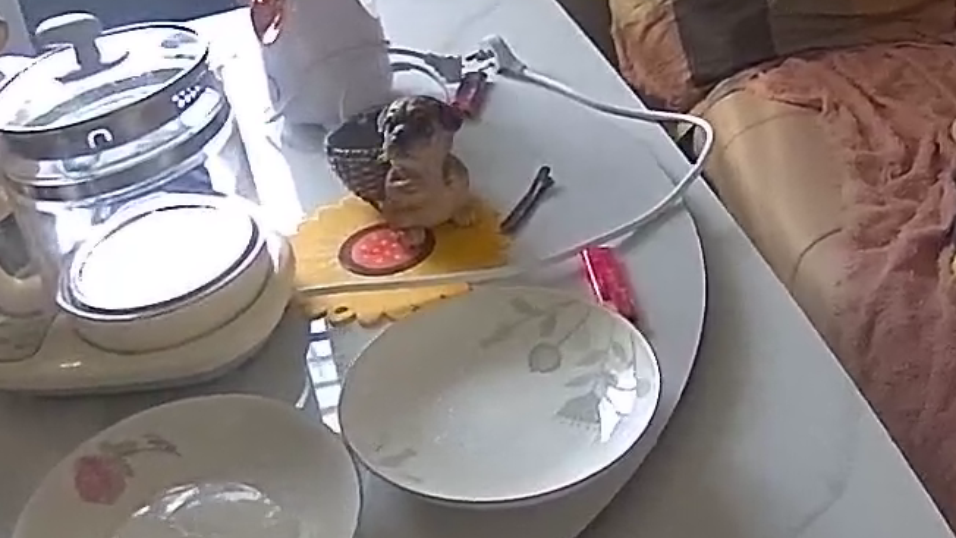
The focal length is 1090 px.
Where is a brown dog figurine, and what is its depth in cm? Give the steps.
Position in the image: (430, 192)
Opposite edges: (410, 97), (430, 228)
Size in the image = √((430 − 410)² + (228 − 97)²) = 133 px
Physical size ≈ 9.9 cm
Depth = focal length × physical size / size in the image = 1090 × 9.9 / 133 = 81.1 cm
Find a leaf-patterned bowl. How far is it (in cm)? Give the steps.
Position in the image: (494, 398)
Opposite edges: (342, 396), (659, 396)
Size in the image = 659 − 342 = 317 px
Physical size ≈ 18.5 cm
Depth = focal length × physical size / size in the image = 1090 × 18.5 / 317 = 63.6 cm
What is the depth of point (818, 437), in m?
0.605
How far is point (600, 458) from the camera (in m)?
0.589
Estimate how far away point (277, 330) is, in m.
0.755
